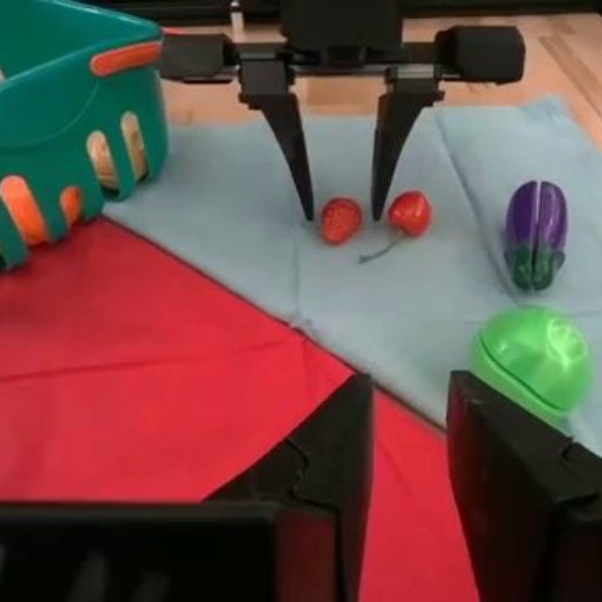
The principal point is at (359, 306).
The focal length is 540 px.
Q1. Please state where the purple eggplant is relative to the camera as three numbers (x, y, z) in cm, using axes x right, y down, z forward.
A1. (9.0, -2.7, 27.8)

